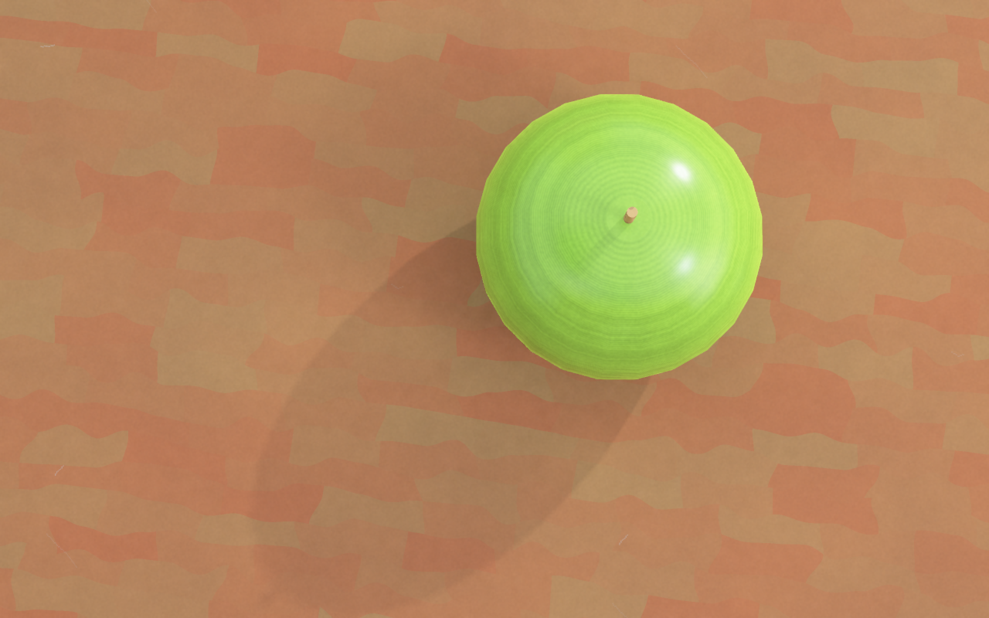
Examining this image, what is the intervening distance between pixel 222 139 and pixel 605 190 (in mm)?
124

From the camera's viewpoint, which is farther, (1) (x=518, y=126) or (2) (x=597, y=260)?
(1) (x=518, y=126)

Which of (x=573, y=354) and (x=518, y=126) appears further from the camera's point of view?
(x=518, y=126)

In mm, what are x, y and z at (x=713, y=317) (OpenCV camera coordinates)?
(53, 2, 389)

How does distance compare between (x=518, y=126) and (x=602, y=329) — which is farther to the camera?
(x=518, y=126)

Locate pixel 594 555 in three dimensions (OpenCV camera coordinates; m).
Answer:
(0.027, 0.067, 0.436)

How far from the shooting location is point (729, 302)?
39.0cm

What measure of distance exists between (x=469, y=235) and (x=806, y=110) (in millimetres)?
100

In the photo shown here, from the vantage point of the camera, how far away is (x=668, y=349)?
0.39m

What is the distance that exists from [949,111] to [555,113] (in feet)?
0.40

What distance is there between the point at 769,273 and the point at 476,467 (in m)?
0.10

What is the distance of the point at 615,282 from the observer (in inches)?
14.84

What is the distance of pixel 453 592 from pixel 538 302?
0.312 ft

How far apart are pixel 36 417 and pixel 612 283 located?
6.67 inches

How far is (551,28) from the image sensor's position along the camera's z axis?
0.45 m

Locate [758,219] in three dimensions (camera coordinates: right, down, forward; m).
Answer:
(0.065, -0.022, 0.396)

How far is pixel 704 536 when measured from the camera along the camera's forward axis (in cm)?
43.6

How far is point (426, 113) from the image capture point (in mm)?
447

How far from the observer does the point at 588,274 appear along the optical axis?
37.7cm

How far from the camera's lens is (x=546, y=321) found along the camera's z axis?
387 mm

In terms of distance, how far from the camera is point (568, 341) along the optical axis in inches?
15.30
